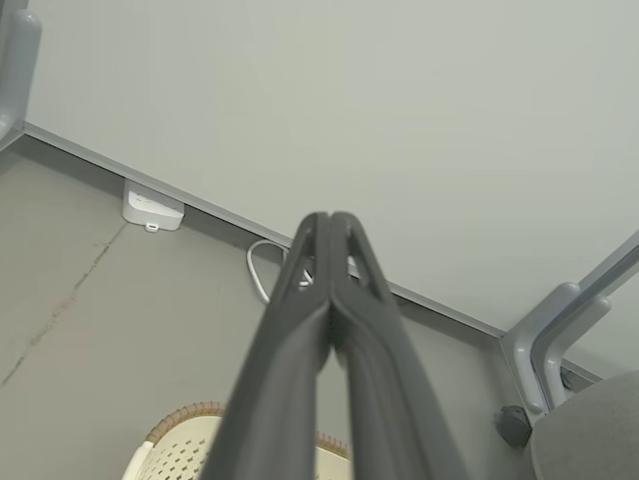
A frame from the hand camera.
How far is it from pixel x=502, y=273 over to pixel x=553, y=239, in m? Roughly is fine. 0.11
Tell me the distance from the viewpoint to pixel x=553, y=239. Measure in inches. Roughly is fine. 31
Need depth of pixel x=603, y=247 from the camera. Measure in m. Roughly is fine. 0.80
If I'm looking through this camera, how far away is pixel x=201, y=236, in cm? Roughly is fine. 85
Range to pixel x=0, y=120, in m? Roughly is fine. 0.69
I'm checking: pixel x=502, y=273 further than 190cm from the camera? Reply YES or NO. NO.
